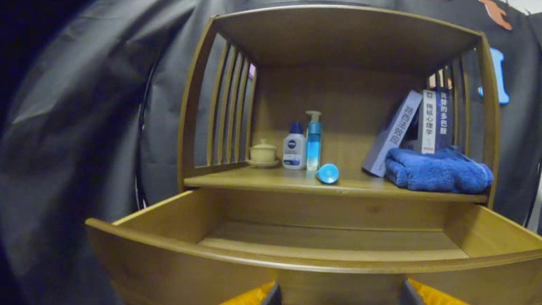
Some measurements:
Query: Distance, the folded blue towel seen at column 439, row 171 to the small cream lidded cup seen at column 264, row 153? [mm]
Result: Approximately 438 millimetres.
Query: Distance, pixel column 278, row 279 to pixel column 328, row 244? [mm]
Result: Approximately 268 millimetres.
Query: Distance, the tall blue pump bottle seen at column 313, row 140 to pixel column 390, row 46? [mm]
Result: Approximately 357 millimetres.
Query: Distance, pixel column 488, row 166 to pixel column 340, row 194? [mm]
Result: Approximately 272 millimetres.
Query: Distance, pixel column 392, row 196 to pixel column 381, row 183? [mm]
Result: Approximately 89 millimetres.
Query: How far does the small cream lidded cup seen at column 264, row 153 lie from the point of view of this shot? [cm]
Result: The camera is 63.1 centimetres from the small cream lidded cup seen at column 264, row 153.
